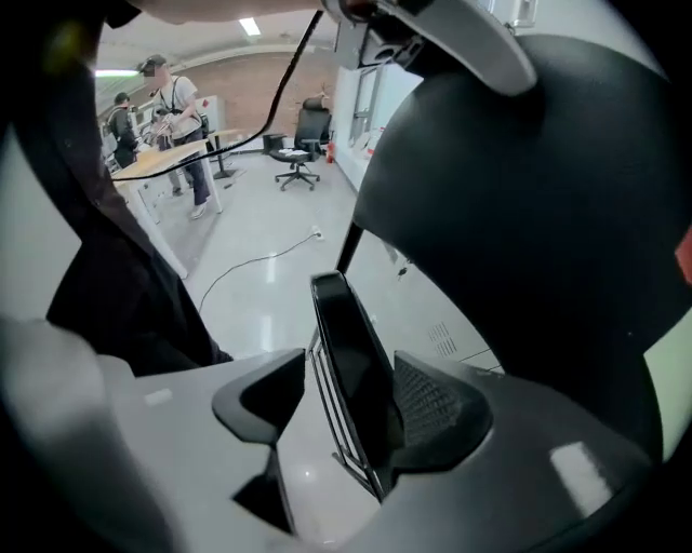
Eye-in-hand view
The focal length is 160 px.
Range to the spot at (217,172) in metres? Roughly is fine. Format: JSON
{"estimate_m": 2.1}

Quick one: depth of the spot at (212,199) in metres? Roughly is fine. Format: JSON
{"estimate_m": 1.3}

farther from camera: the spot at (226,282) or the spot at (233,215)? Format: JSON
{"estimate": "spot at (233,215)"}

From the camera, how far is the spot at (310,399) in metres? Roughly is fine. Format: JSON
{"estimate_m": 0.6}

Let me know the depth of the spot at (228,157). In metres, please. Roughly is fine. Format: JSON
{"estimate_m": 2.7}

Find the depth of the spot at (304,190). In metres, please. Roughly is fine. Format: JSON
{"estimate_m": 1.9}

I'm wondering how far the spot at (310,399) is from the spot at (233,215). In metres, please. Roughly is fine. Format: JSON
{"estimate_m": 1.7}

